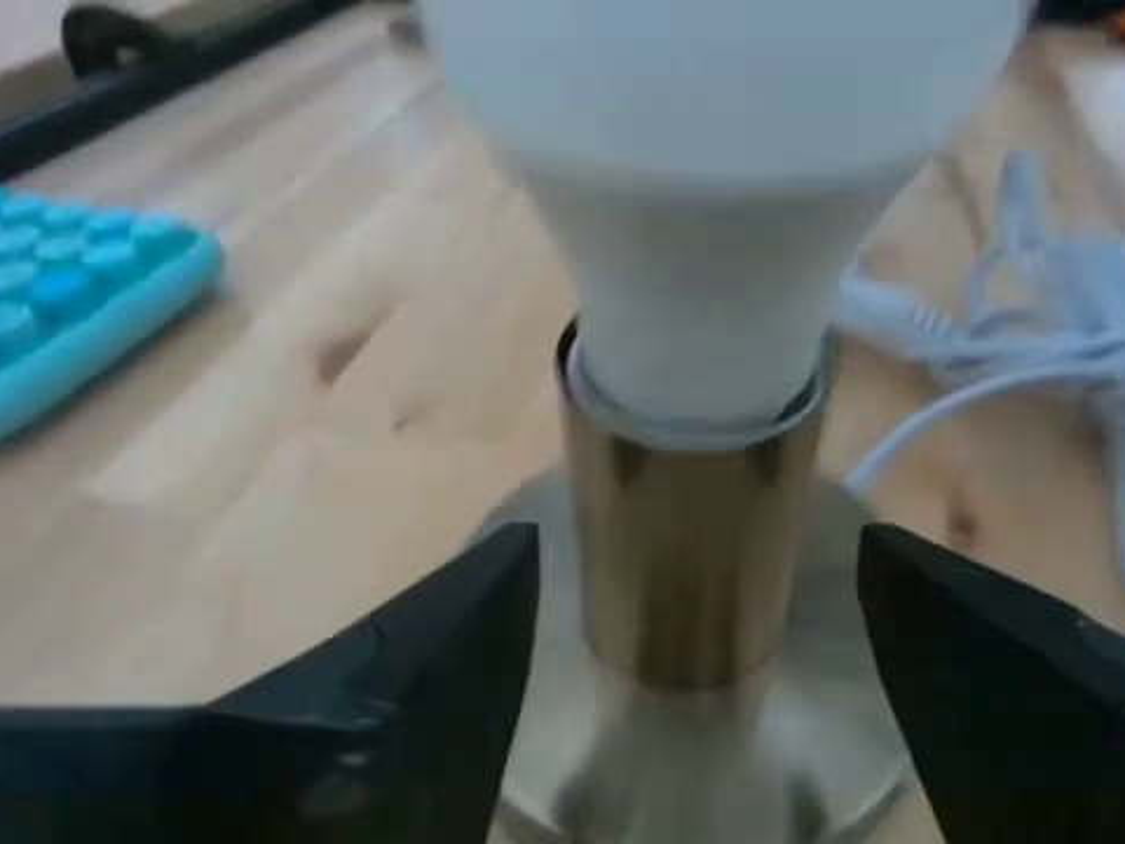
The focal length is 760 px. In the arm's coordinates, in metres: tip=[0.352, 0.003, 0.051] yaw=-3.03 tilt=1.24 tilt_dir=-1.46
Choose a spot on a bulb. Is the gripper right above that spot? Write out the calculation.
Bulb: pixel (713, 127)
Going straight down, the gripper lands at: (708, 560)
Error right in the image: about -0.003 m
Error up in the image: about -0.008 m, ignoring height (the point only appears above the landing spot because of the viewpoint)
Image right, in the arm's axes = (cos(yaw), sin(yaw)) = (cos(-3.03), sin(-3.03)) = (-0.994, -0.111)
Image up, in the arm's axes = (-sin(yaw), cos(yaw)) = (0.111, -0.994)
Move = error right * image right + error up * image up = -0.003 * (-0.994, -0.111) + (-0.008) * (0.111, -0.994) = (0.002, 0.008) m
Target = tip + move = (0.352, 0.003) + (0.002, 0.008) = (0.354, 0.011) m
Distance to move = sqrt(0.002^2 + 0.008^2) = 0.008 m
Lined up (within 0.02 m)? 0.008 < 0.02, so yes
